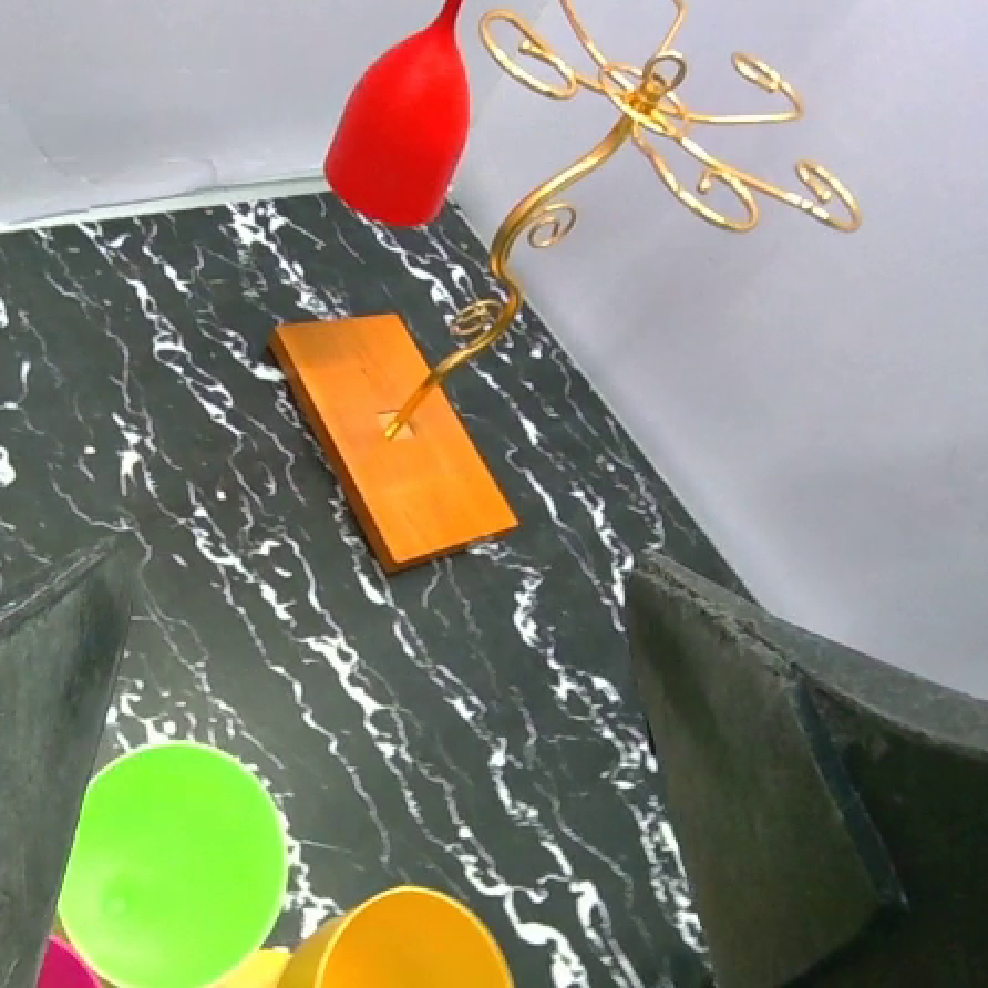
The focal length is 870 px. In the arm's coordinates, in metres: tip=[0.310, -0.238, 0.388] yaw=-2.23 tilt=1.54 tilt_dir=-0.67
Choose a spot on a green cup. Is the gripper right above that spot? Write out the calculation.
Green cup: pixel (173, 878)
Spot straight below the gripper: (105, 862)
Gap right in the picture ≈ 0.027 m
Gap up in the picture ≈ -0.001 m
Picture right, in the arm's axes = (cos(yaw), sin(yaw)) = (cos(-2.23), sin(-2.23)) = (-0.612, -0.790)
Picture up, in the arm's axes = (-sin(yaw), cos(yaw)) = (0.790, -0.612)
Move = gap right × picture right + gap up × picture up = 0.027 × (-0.612, -0.790) + (-0.001) × (0.790, -0.612) = (-0.017, -0.021) m
Goal = tip + move = (0.310, -0.238) + (-0.017, -0.021) = (0.293, -0.259) m
Distance to move = √((-0.017)² + (-0.021)²) = 0.027 m
Lined up (within 0.02 m)? 0.027 ≥ 0.02, so no
